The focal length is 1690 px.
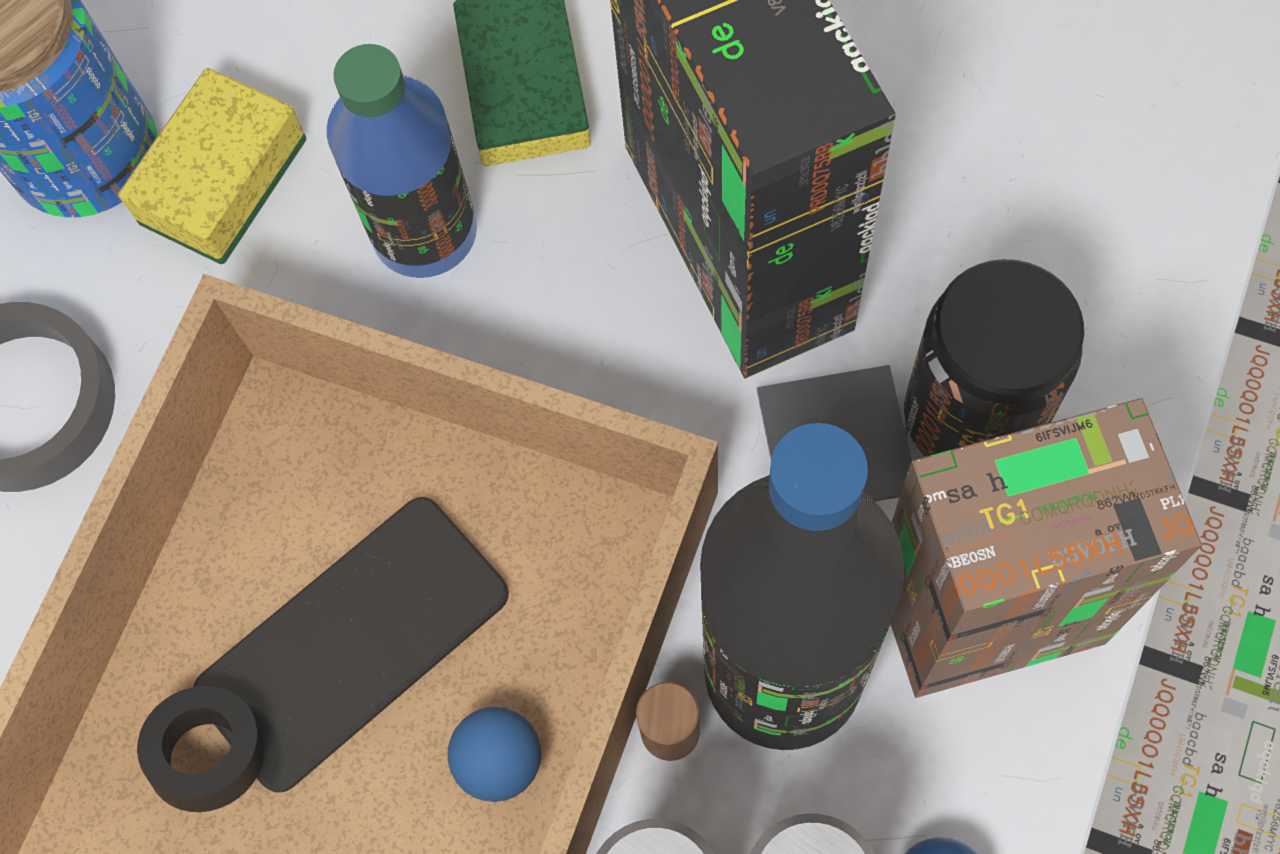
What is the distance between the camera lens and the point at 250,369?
86.6 centimetres

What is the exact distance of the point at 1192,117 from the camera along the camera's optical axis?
0.895 metres

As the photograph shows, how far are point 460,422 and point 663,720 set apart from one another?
0.192 metres

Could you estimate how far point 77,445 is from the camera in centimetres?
84.1

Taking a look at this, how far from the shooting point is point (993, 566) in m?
0.640

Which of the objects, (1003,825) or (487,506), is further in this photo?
(487,506)

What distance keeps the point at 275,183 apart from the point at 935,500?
0.429 m

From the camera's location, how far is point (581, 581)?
820 mm

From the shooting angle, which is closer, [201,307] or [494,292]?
[201,307]

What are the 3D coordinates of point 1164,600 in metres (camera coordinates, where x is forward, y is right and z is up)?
(1.679, 0.522, -0.173)

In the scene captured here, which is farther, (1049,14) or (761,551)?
(1049,14)

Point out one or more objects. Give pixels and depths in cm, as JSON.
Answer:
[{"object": "sponge", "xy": [213, 165], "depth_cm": 87.2}]

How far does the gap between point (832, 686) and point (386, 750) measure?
0.243 metres

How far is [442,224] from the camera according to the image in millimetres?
840

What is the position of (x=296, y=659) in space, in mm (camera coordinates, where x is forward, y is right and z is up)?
(805, -164, -111)

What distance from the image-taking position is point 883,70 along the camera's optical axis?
91.3cm

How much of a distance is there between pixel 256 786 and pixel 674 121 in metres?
0.365

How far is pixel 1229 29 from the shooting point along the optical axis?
2.994 feet
